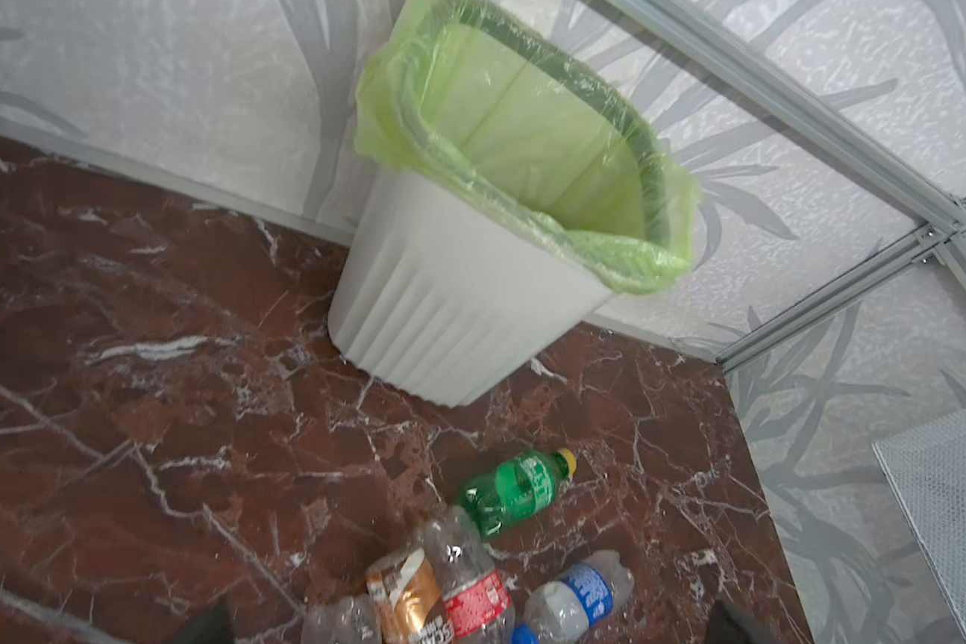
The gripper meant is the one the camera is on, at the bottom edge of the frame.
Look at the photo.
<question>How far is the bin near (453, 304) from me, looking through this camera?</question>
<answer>42.7 centimetres</answer>
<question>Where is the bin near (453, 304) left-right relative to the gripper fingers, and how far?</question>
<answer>Left by 0.8 centimetres</answer>
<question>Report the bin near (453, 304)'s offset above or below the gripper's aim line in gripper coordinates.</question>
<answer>Down by 7.4 centimetres</answer>
